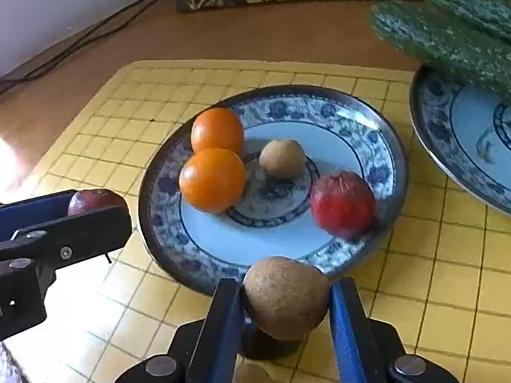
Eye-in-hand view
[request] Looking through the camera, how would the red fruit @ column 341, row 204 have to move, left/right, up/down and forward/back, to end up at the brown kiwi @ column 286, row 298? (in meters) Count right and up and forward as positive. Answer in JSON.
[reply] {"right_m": -0.024, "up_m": -0.024, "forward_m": -0.063}
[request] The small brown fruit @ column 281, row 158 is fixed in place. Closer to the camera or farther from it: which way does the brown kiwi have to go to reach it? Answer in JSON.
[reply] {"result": "farther"}
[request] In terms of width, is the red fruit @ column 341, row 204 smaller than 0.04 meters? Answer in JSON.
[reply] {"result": true}
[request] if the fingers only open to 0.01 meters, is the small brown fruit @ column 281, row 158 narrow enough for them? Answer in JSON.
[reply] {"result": false}
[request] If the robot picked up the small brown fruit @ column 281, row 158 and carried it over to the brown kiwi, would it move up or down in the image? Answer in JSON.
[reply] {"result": "down"}
